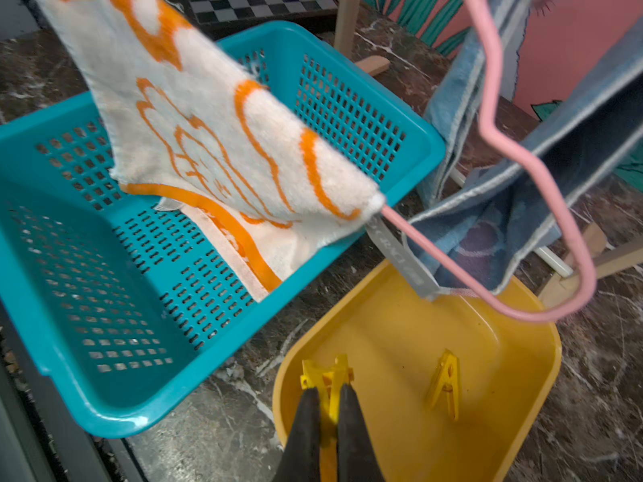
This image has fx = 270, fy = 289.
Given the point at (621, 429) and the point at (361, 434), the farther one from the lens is the point at (621, 429).
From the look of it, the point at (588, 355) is 29.9 cm from the camera.
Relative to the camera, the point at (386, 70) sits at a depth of 49.6 cm.
